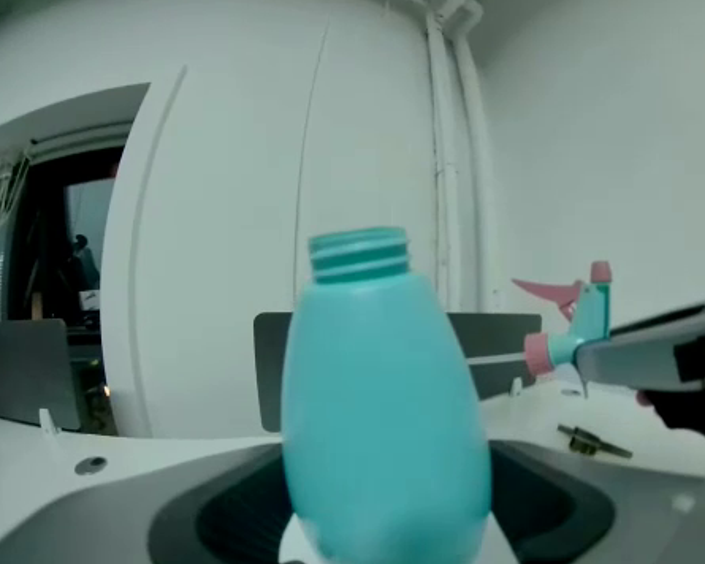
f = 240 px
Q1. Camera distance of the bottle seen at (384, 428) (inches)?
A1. Estimated at 1.7 in.

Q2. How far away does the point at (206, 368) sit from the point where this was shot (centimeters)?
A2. Maybe 58.3 cm.

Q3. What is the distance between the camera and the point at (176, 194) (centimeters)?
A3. Estimated at 60.4 cm.

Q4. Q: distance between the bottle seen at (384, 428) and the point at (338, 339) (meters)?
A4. They're about 0.021 m apart.

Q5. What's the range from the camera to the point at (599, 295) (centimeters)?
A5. The depth is 10.4 cm.

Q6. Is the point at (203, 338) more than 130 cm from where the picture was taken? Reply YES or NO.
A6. NO

